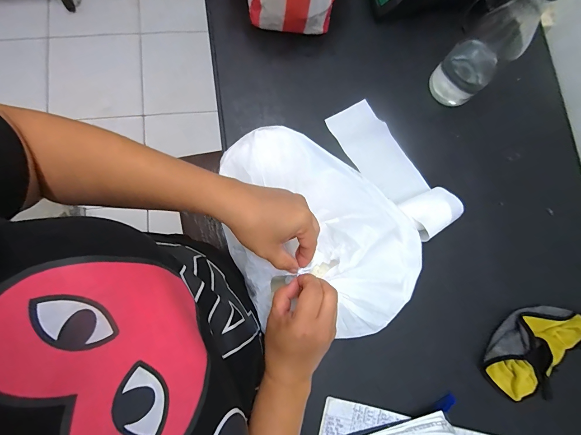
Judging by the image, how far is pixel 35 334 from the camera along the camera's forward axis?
16.1 centimetres

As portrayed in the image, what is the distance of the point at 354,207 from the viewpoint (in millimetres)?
418

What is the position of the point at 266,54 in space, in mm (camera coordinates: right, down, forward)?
(-49, -333, 620)

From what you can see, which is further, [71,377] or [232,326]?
[232,326]

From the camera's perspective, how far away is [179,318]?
22.0cm

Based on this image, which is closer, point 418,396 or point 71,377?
point 71,377

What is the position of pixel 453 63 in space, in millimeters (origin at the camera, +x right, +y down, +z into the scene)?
(319, -301, 593)

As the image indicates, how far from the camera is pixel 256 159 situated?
42.4 cm

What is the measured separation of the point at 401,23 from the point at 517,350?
68.1 cm

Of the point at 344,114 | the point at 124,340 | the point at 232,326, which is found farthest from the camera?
the point at 344,114

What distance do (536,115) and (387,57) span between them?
334mm

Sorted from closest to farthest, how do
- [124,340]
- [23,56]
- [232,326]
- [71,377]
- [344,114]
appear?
[71,377], [124,340], [232,326], [344,114], [23,56]

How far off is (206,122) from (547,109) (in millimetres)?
1201

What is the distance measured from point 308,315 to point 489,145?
57.0 centimetres

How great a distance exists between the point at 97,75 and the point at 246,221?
4.907 feet

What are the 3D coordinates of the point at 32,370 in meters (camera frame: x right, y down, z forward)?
(-0.131, 0.078, 0.154)

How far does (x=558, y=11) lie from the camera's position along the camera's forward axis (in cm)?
70.2

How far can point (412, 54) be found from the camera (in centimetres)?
64.6

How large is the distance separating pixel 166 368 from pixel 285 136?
343 millimetres

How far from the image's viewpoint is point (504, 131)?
0.63 m

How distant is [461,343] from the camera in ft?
1.84

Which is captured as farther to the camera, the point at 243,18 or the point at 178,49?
the point at 178,49

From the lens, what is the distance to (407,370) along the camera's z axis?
55.1cm
